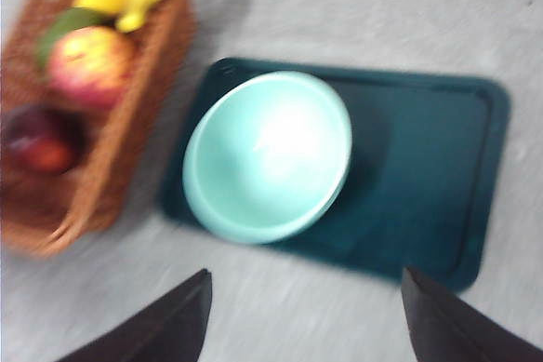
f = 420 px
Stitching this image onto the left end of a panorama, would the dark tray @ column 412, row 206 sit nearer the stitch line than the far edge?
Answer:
yes
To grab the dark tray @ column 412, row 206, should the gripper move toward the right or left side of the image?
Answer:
right
